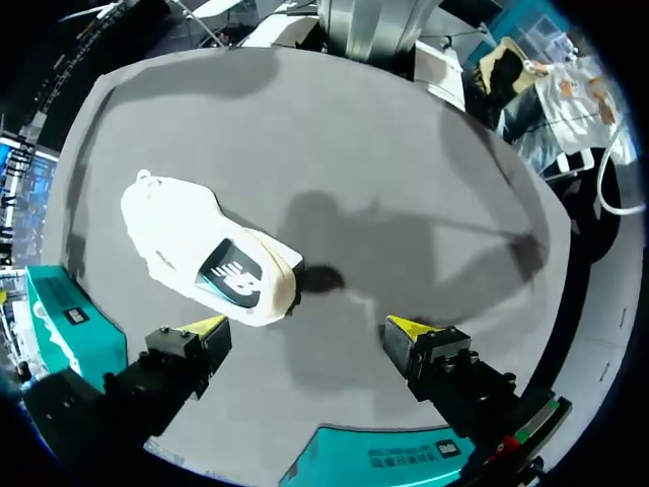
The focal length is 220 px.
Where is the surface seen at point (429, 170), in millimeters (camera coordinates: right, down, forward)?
(167, -108, 278)

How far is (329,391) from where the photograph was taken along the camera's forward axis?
0.268 m

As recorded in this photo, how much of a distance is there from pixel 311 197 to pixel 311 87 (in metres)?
0.184

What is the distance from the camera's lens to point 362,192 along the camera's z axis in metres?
0.275

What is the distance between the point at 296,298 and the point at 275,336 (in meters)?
0.062

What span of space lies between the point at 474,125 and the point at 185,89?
1.801 feet

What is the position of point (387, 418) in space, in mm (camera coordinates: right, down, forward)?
(124, 310, 269)

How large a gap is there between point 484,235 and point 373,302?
0.224m

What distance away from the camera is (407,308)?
27.5 centimetres

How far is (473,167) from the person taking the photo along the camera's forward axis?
0.281 meters

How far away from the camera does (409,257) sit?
0.276 m

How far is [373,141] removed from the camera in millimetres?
275

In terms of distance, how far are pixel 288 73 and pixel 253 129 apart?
124 mm

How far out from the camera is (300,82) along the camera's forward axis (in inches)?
10.71

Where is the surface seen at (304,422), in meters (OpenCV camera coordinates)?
(-0.022, 0.300, 0.265)

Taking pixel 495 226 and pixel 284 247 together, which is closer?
pixel 284 247

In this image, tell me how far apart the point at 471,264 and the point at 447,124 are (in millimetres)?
240

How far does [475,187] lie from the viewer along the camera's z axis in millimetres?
280

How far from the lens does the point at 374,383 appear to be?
0.888ft
